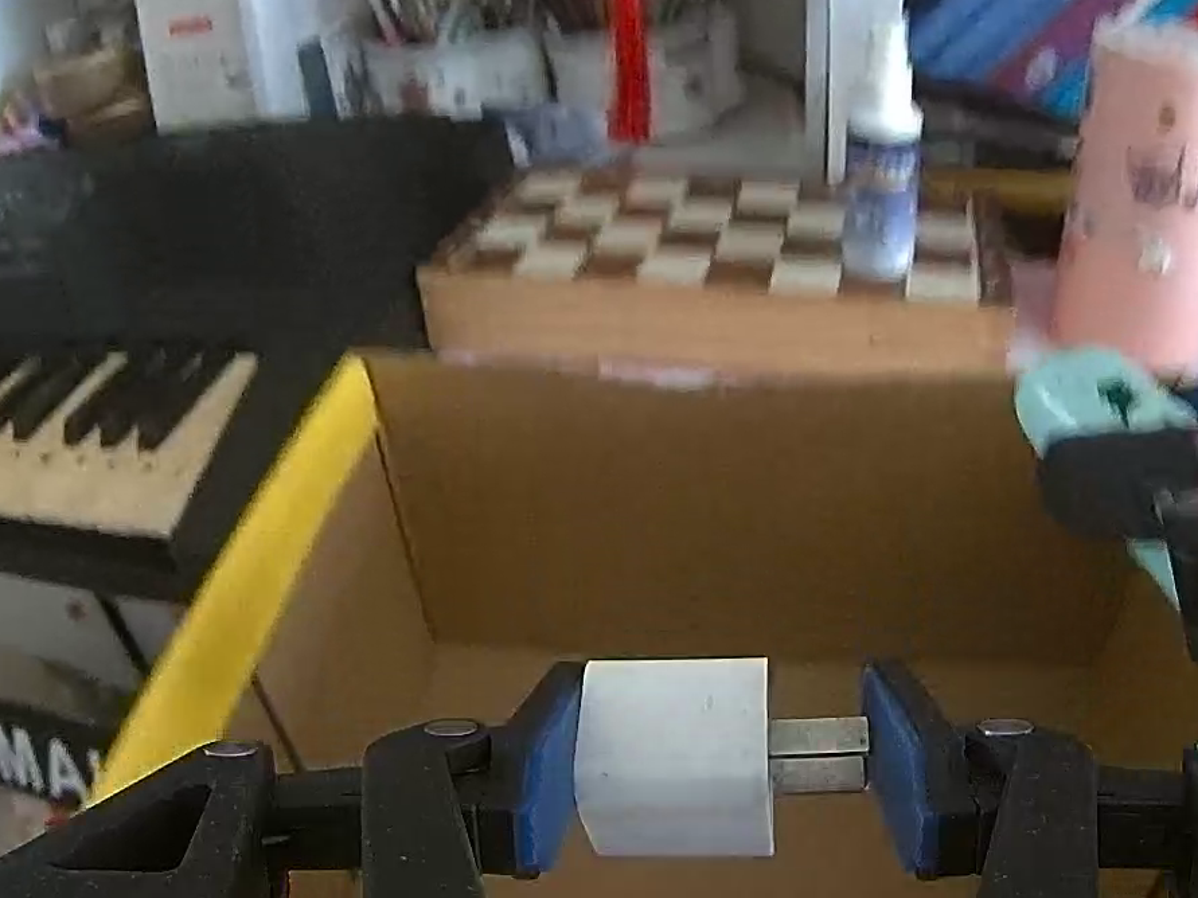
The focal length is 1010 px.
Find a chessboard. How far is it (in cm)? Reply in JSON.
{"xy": [728, 274], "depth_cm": 46.2}
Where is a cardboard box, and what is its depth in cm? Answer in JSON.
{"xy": [473, 535], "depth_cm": 30.3}
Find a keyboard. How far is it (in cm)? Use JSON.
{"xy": [26, 366], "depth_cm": 46.9}
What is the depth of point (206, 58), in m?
0.647
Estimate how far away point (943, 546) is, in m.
0.287
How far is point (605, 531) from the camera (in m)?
0.299
